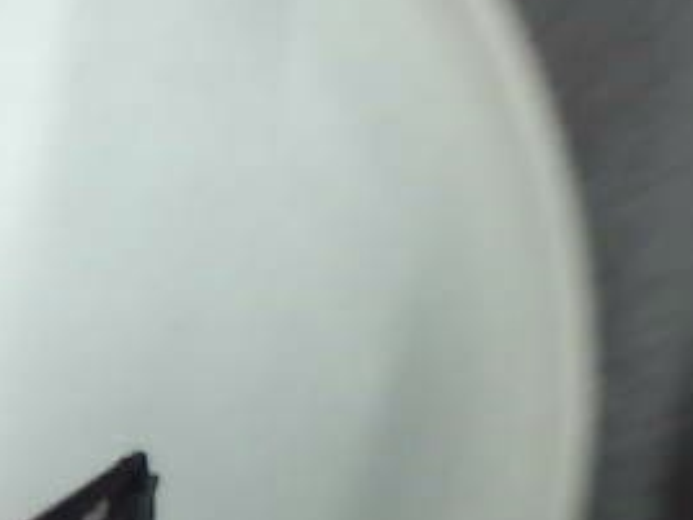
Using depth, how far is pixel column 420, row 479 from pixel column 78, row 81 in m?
Pixel column 420, row 479 and pixel column 78, row 81 are 0.087 metres apart.

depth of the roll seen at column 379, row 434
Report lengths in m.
I can't spot any roll.

